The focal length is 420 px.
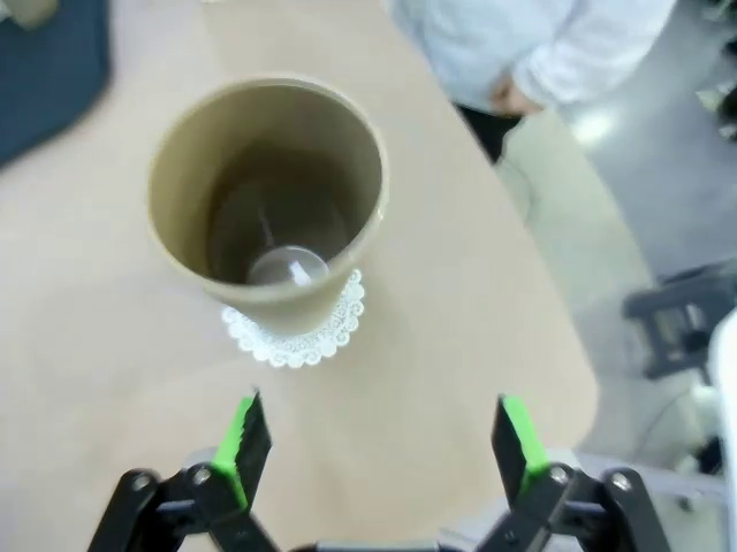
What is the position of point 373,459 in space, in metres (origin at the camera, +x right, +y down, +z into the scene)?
(0.002, 0.113, 0.268)

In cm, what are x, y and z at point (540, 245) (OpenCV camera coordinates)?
(57.8, -15.9, 134.2)

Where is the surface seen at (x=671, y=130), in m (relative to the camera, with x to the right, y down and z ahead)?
(1.556, -0.837, 1.648)

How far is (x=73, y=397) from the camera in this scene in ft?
0.81

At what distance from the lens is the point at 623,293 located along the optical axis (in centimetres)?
134.7

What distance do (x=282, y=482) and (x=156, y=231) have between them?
198 mm

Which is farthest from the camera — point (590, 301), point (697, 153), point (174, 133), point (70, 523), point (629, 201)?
point (697, 153)

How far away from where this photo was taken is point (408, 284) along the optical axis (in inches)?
11.71

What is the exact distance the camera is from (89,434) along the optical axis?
244 mm

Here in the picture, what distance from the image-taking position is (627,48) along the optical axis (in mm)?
392

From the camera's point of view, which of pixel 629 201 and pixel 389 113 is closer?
pixel 389 113

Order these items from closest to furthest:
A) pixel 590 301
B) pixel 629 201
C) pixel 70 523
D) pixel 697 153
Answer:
1. pixel 70 523
2. pixel 590 301
3. pixel 629 201
4. pixel 697 153

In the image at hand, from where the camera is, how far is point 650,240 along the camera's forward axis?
143.7 centimetres

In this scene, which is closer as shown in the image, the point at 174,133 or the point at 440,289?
the point at 174,133

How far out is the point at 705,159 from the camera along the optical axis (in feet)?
5.40

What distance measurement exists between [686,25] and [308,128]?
12.184 feet

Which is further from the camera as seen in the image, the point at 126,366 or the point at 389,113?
the point at 389,113

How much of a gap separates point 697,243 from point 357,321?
1.94m

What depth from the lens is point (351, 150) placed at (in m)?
0.17

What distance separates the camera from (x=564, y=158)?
1.46 meters

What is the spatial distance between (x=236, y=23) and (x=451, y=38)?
35.6 centimetres

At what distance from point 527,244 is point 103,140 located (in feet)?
1.23

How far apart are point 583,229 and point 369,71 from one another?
1.30 metres
